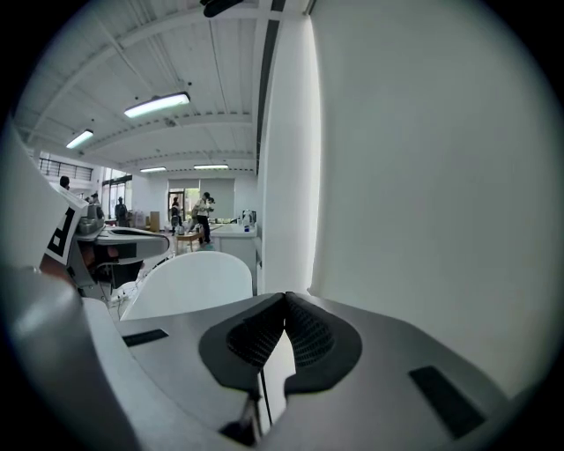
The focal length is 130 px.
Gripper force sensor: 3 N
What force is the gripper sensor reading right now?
3 N
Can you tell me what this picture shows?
A fisheye view past a grey gripper with black ridged fingertips shows a plain pale wall on the right and a white room with ceiling lights and several people in the background on the left.
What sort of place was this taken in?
A bright indoor workspace
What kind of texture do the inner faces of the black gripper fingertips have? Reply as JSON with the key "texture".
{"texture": "ridged"}
I'd like the distance from the camera to pixel [286, 147]. [millimeters] Leave out the unit.
426
